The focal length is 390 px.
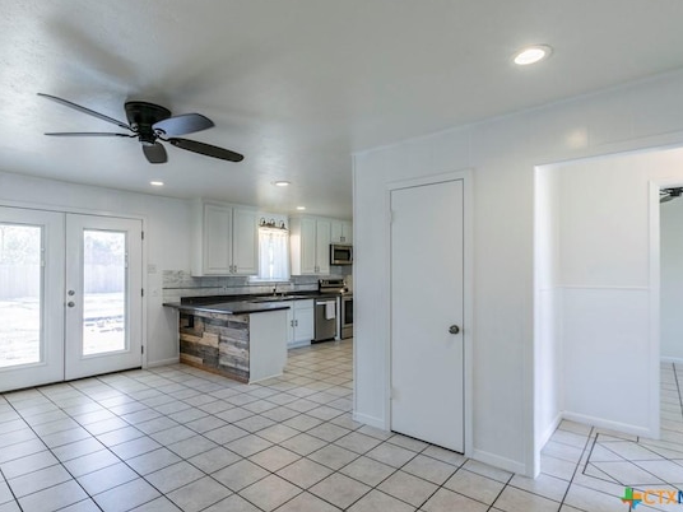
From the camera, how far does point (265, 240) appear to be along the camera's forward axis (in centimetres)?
715

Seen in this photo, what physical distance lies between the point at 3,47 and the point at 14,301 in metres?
3.55

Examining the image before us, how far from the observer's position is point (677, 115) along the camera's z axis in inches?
86.1

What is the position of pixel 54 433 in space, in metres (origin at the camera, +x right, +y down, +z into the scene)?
(-2.43, 1.50, 3.16)

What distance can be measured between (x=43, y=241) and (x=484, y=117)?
4.89 meters

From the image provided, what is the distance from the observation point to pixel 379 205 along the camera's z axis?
11.4 feet

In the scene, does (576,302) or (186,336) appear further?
(186,336)

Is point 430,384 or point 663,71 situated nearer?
point 663,71

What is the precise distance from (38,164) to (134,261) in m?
1.78

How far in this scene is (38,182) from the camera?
4365mm

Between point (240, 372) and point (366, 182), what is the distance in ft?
9.46

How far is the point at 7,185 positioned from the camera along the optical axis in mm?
4129

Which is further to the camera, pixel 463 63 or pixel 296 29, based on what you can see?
pixel 463 63

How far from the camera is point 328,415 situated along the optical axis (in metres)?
3.70

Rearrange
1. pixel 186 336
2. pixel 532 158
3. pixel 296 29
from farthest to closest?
1. pixel 186 336
2. pixel 532 158
3. pixel 296 29

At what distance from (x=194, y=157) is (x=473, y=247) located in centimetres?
263

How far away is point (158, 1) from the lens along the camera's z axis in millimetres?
1476

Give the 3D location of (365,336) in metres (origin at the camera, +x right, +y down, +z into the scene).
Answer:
(0.21, 0.73, 3.54)

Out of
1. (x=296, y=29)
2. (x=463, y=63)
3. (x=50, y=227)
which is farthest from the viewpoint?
(x=50, y=227)

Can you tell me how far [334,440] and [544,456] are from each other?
1.57 meters

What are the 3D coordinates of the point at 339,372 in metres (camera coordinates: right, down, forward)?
(-0.04, 1.58, 5.27)

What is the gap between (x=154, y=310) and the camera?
5.47 metres

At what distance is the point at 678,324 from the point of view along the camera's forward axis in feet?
19.2
